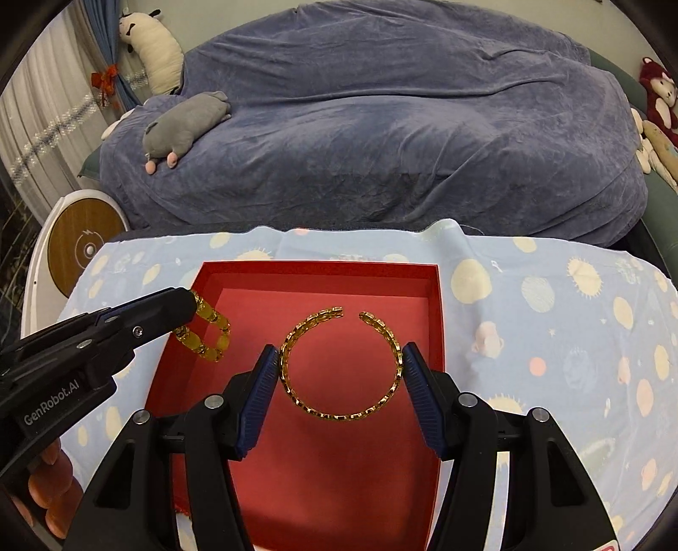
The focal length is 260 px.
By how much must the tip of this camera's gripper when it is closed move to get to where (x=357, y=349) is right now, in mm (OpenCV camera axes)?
(14, 22, 102)

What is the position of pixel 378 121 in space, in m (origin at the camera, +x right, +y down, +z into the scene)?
(0.106, -0.460, 0.633)

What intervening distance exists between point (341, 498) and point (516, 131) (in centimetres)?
89.6

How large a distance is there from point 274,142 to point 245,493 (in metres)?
0.809

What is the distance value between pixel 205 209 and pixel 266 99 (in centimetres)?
57.9

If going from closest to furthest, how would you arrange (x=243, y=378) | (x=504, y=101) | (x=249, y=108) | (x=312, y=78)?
(x=243, y=378)
(x=504, y=101)
(x=312, y=78)
(x=249, y=108)

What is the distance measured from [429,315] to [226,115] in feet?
3.971

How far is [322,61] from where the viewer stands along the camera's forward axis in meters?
0.758

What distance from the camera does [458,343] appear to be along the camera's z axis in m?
0.215

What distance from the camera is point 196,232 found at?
38.2 centimetres

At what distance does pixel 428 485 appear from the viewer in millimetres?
137

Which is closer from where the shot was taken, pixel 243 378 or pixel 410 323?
pixel 243 378

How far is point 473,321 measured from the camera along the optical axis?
217 mm

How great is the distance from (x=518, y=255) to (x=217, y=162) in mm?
850

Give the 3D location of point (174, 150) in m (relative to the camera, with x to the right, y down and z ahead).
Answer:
(-0.607, -0.492, 0.729)

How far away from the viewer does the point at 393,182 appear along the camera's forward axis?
2.196 feet

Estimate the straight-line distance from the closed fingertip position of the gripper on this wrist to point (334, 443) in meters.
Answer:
0.107

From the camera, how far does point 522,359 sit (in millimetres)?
197

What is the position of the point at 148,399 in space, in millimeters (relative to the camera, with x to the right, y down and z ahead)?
(-173, 103, 173)

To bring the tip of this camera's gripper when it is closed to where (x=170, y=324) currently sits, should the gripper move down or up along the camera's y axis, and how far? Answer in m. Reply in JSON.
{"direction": "up", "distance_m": 0.018}

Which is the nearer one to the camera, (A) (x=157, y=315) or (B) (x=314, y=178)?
(A) (x=157, y=315)

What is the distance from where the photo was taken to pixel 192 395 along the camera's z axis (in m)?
0.221

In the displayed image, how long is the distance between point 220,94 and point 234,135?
0.389 m

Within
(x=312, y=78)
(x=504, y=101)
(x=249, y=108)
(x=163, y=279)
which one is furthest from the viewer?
(x=249, y=108)

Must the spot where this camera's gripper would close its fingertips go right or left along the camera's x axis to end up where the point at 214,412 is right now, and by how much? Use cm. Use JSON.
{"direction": "left", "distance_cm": 4.0}

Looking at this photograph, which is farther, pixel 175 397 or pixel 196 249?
pixel 196 249

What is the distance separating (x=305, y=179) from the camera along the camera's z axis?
0.703 meters
